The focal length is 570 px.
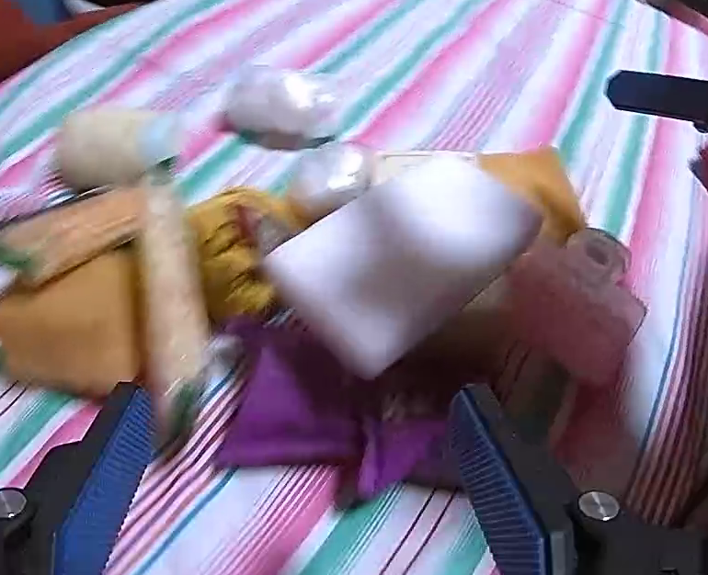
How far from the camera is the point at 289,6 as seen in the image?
1.467 feet

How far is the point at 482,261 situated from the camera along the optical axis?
200 mm

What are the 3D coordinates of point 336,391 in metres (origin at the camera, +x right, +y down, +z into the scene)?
(-0.006, 0.041, 0.219)

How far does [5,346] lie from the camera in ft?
0.681

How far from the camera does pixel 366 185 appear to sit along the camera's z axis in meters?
0.255

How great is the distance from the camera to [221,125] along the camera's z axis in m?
0.348

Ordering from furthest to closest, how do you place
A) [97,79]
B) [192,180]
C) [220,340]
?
1. [97,79]
2. [192,180]
3. [220,340]

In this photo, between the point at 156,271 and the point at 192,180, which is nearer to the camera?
the point at 156,271

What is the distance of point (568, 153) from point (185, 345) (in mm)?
276

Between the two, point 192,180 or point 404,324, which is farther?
point 192,180

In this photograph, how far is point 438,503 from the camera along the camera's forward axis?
0.213 metres

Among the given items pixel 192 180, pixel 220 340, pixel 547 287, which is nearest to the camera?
pixel 547 287

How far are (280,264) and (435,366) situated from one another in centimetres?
9.1

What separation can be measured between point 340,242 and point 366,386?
0.209ft

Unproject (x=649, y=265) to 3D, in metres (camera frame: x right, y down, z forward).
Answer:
(0.169, -0.009, 0.292)

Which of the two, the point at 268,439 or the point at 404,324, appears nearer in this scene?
the point at 404,324

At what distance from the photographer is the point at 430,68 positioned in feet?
1.320

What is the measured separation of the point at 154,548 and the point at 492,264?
167mm

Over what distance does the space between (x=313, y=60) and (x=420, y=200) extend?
0.784 ft

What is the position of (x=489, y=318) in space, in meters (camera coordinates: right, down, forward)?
(0.057, 0.013, 0.234)

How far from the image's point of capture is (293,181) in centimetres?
26.8

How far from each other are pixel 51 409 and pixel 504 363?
0.676 ft

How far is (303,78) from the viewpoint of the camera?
1.076 ft
